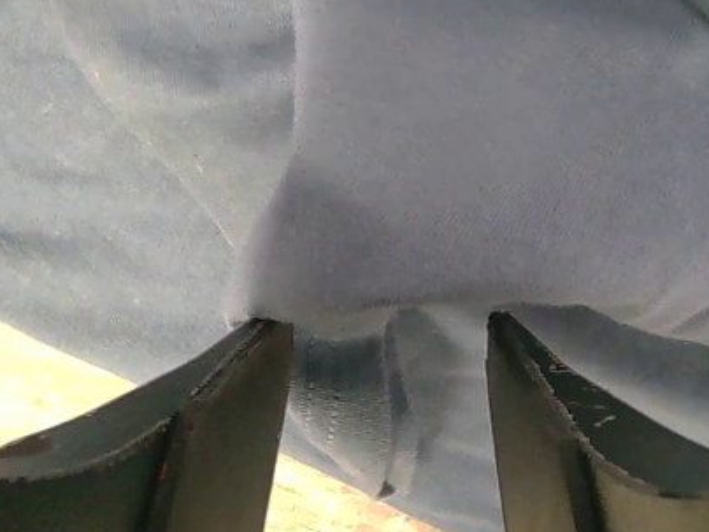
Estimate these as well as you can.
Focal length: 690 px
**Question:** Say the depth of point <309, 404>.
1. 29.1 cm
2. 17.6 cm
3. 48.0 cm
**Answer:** 2.

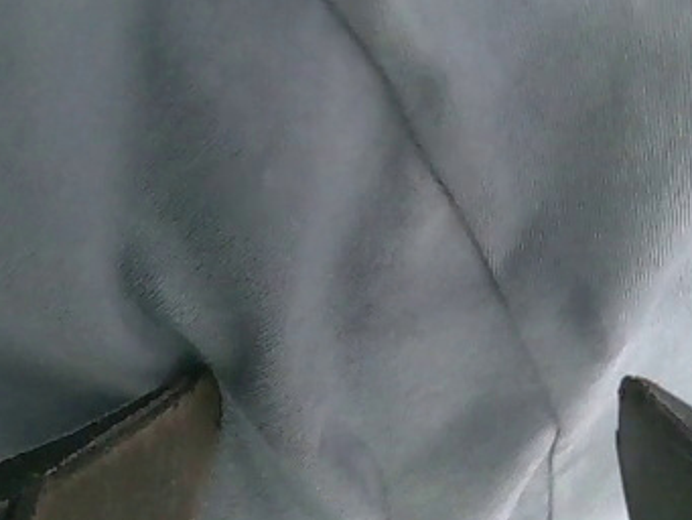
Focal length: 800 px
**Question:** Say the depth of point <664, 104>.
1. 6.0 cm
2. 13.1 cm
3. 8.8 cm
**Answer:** 2.

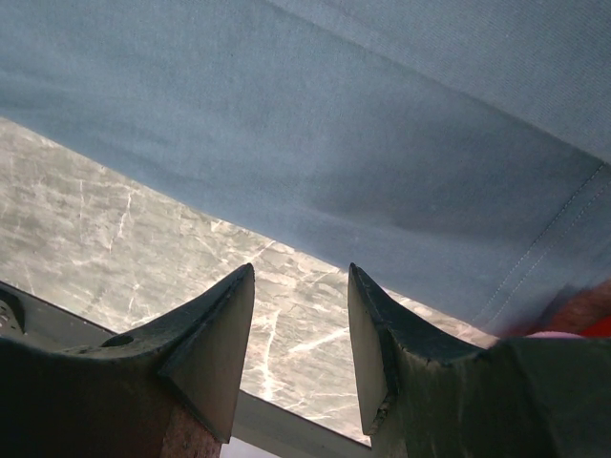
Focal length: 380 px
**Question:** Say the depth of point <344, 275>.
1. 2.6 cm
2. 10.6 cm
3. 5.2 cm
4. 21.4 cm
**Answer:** 4.

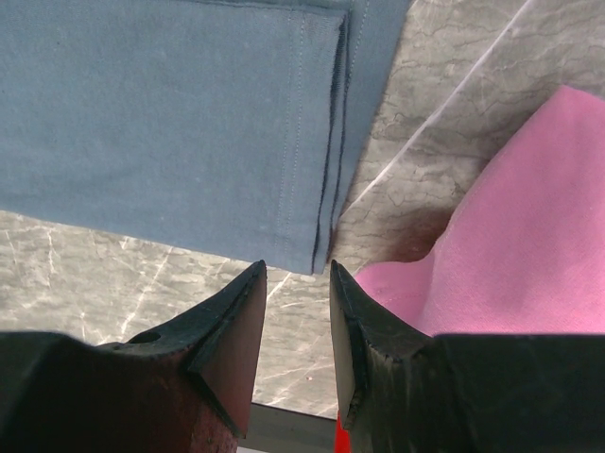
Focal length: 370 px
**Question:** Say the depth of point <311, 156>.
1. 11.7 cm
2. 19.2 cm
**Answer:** 2.

